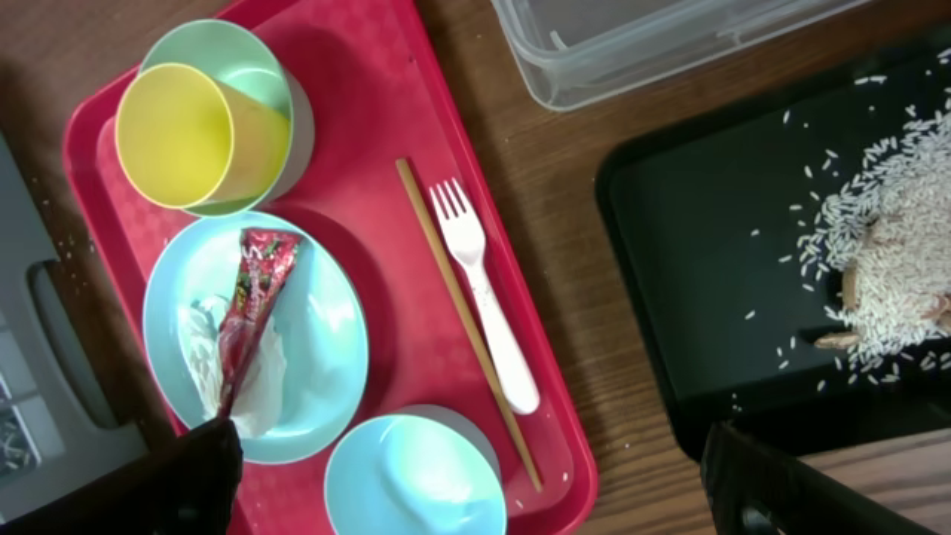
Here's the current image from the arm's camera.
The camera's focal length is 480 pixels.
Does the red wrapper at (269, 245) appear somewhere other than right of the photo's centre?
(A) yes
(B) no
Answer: A
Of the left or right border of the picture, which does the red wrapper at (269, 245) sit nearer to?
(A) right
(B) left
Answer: B
